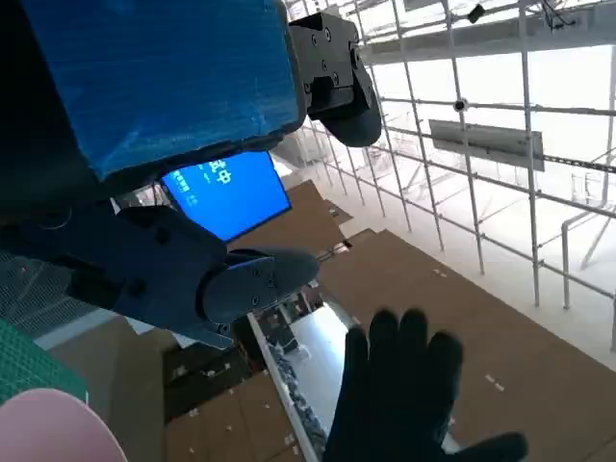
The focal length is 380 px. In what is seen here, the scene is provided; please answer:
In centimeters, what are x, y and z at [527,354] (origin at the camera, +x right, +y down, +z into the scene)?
(132.0, 72.4, 223.2)

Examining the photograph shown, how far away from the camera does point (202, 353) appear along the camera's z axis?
132.70 inches

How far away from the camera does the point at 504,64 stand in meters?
2.660

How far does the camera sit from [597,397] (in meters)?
1.893

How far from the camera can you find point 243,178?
1.322m

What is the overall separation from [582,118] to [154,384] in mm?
3600

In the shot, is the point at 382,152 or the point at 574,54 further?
the point at 382,152

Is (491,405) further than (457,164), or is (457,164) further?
(457,164)

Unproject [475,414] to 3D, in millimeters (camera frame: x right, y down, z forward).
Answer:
(917, 981, 2028)

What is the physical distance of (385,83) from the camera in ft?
13.181

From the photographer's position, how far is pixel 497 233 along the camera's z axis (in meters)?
3.392

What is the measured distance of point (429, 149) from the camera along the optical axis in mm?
3845

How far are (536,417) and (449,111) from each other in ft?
8.162

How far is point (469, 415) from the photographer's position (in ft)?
6.678

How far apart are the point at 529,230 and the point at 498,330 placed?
3.509ft

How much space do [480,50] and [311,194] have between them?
93.63 inches

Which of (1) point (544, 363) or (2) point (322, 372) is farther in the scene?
(2) point (322, 372)
